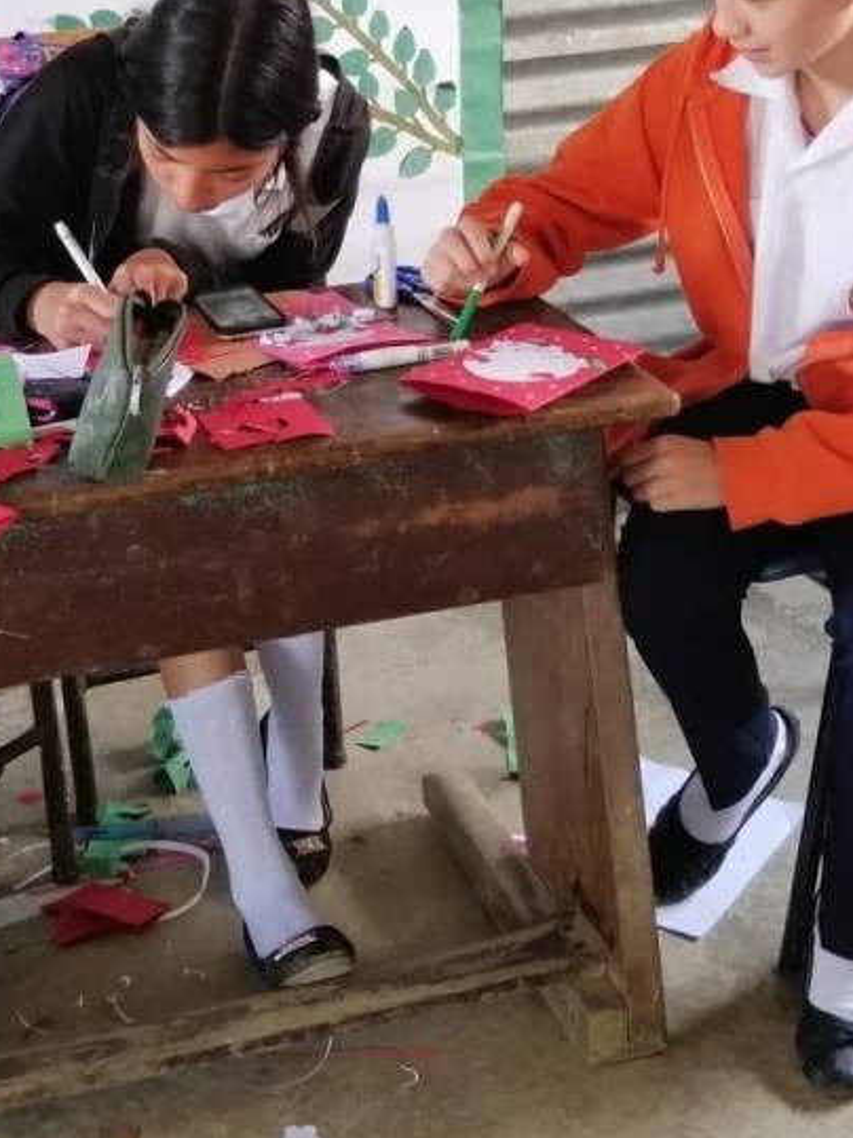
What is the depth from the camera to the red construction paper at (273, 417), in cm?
199.8
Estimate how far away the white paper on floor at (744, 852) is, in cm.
268.0
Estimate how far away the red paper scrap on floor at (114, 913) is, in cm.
261.3
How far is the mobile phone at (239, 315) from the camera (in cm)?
236.3
